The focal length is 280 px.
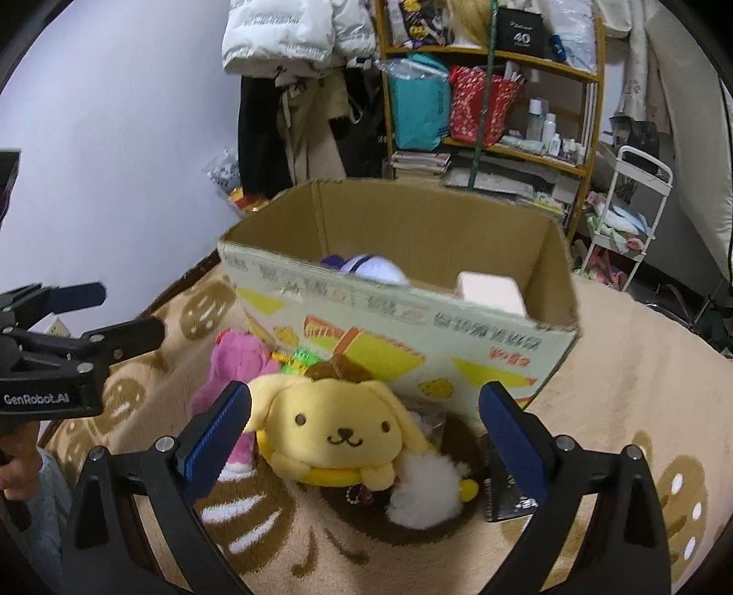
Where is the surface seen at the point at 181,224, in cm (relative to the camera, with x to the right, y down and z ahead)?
(-71.7, -30.6, 90.4)

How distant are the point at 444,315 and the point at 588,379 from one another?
0.195 meters

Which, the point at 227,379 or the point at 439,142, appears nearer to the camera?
the point at 227,379

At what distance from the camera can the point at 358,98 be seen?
0.848m

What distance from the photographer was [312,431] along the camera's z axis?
13.4 centimetres

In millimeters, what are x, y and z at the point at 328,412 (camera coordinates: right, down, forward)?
(-19, 58, 143)

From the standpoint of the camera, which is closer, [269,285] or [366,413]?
[366,413]

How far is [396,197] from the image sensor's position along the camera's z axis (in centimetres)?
25.3

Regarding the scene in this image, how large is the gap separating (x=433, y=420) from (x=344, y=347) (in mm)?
84

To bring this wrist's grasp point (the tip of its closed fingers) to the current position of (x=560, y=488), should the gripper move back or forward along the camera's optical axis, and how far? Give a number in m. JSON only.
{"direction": "back", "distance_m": 0.084}

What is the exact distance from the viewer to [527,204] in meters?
0.788

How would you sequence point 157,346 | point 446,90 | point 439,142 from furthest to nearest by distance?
point 439,142 → point 446,90 → point 157,346

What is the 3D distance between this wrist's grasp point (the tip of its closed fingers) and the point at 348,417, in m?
0.030

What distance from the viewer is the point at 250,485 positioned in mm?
168

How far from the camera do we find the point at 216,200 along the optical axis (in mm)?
991

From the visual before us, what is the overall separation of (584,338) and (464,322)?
8.29 inches

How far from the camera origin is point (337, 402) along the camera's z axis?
0.148 meters

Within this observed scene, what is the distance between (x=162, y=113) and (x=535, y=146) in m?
1.270

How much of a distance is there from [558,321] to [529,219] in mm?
111

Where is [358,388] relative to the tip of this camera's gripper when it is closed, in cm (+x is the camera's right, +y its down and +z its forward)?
(-0.5, 1.4, 3.1)

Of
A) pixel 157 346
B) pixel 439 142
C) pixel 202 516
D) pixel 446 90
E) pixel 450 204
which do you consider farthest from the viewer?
pixel 439 142

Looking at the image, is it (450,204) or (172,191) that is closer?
(450,204)

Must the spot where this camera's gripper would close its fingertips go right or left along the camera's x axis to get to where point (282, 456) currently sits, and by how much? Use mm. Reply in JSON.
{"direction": "left", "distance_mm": 45}

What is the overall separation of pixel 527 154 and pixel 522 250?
70.7 cm

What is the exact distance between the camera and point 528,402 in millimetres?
151

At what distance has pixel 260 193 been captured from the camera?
2.975 ft

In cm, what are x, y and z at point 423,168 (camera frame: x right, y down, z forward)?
(19.8, -45.1, 85.6)
